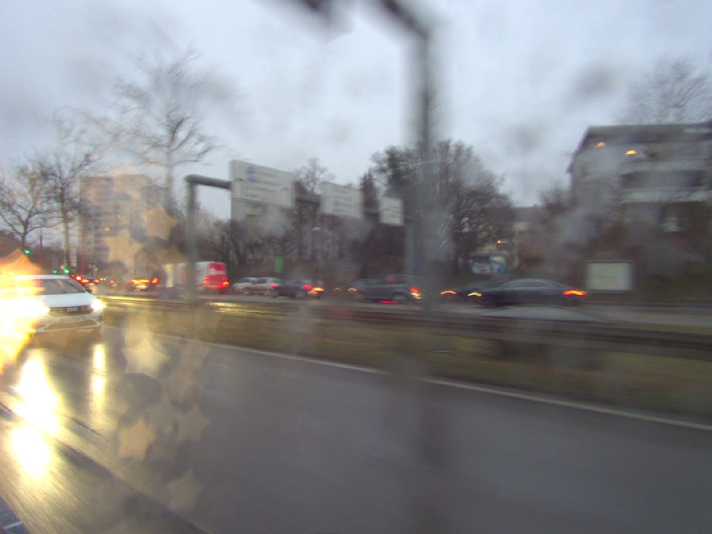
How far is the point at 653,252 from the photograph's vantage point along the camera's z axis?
31099 millimetres

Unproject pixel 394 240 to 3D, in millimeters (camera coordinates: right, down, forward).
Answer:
(4036, -2801, 48204)

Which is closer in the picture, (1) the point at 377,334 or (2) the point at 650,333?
(2) the point at 650,333

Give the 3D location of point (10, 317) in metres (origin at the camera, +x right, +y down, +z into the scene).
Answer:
(-8.44, 1.21, 10.37)

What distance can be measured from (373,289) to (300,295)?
19.4 feet

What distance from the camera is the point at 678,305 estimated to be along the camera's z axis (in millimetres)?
25964

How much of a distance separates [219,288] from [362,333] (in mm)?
26550

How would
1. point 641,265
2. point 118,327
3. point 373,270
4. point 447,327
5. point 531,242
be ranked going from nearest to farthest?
point 447,327 < point 118,327 < point 641,265 < point 531,242 < point 373,270

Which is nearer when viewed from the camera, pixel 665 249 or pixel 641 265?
pixel 665 249

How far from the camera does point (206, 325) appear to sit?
11504 millimetres

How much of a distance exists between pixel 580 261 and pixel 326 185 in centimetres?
1967

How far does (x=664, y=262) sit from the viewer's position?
2978 cm

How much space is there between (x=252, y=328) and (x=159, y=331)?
2303mm

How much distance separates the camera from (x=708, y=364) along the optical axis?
714 cm

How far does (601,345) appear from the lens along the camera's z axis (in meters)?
5.88

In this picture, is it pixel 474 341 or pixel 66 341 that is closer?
pixel 474 341

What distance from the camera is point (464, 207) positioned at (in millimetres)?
46831

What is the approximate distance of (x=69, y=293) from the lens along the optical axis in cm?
1181

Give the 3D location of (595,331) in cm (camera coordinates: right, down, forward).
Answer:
(310, 82, 599)

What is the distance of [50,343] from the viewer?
10.7 metres

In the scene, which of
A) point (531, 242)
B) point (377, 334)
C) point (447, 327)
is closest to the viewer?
point (447, 327)

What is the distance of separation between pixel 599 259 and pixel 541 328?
90.0 ft

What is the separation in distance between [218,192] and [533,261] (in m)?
32.9
